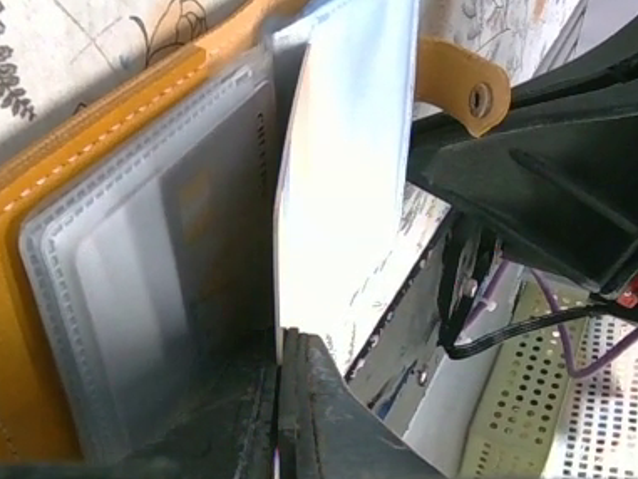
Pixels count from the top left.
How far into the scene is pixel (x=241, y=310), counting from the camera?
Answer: 13.8 cm
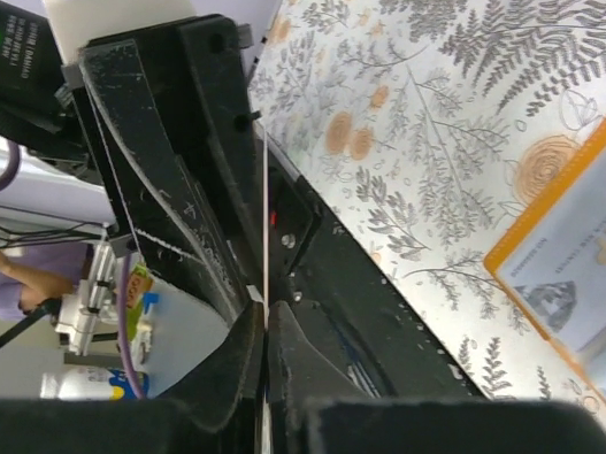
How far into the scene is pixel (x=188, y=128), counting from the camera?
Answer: 20.2 cm
